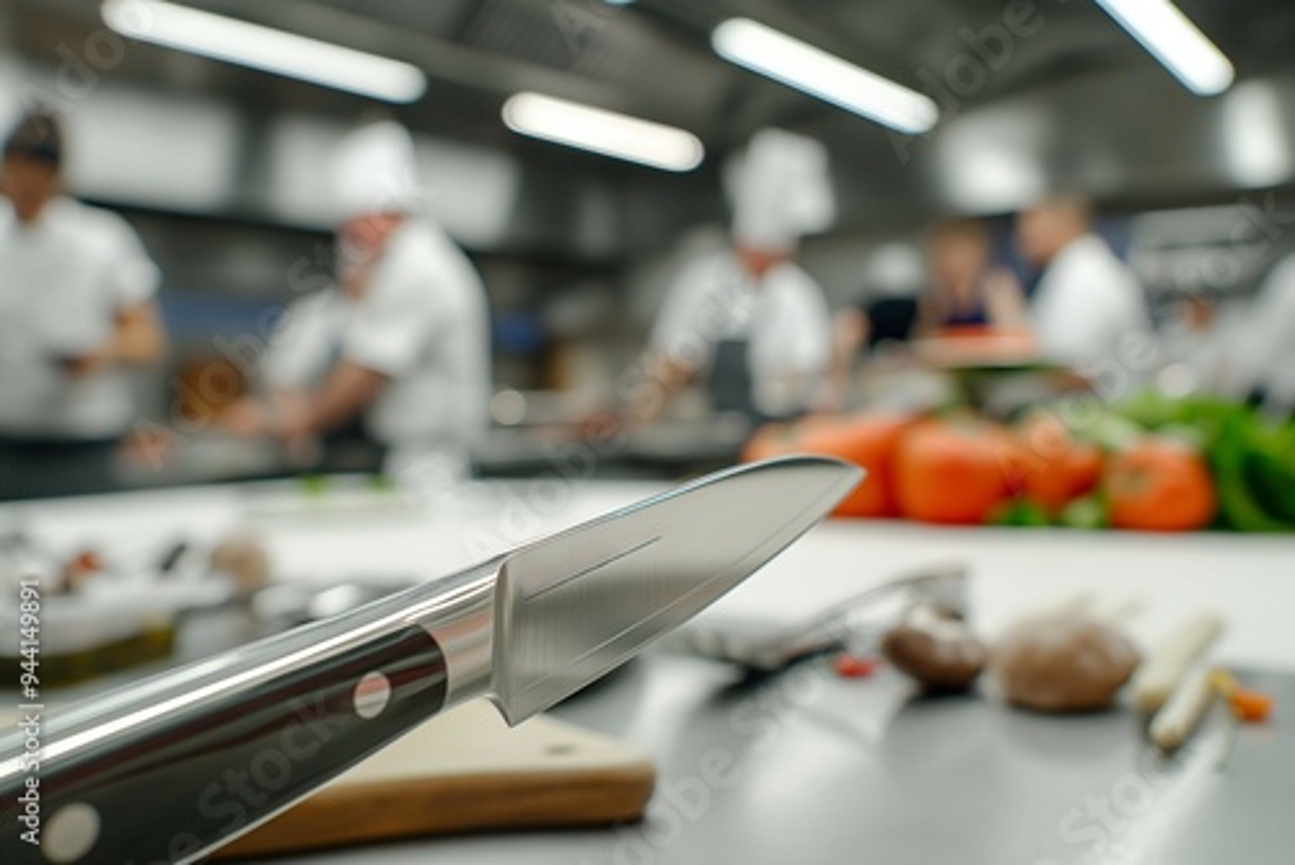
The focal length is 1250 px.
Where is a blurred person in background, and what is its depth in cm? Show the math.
Position in the image: (384, 327)
Endpoints: (384, 470), (394, 123)
Apparent size = √((394 − 384)² + (470 − 123)²) = 347 px
Physical size ≈ 85.2 cm
Depth = focal length × physical size ÷ apparent size = 1250 × 85.2 ÷ 347 = 306.9 cm
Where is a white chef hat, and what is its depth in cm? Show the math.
Position in the image: (780, 190)
Endpoints: (762, 247), (799, 135)
Apparent size = √((799 − 762)² + (247 − 135)²) = 118 px
Physical size ≈ 27.9 cm
Depth = focal length × physical size ÷ apparent size = 1250 × 27.9 ÷ 118 = 295.6 cm
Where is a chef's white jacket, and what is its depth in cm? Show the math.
Position in the image: (402, 343)
Endpoints: (304, 299), (488, 384)
Apparent size = √((488 − 304)² + (384 − 299)²) = 203 px
Physical size ≈ 49.8 cm
Depth = focal length × physical size ÷ apparent size = 1250 × 49.8 ÷ 203 = 306.7 cm
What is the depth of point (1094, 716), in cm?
108.4
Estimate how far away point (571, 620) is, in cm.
88.5
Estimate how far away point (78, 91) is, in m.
3.737
